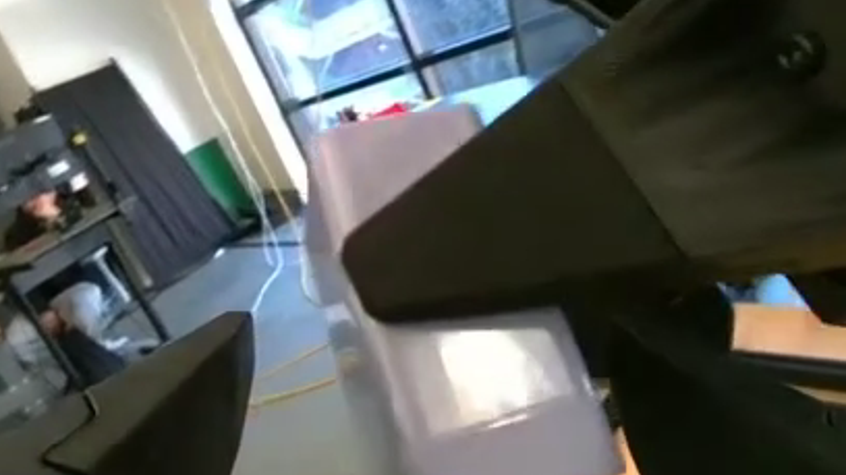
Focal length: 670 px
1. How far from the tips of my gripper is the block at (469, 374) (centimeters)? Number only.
2
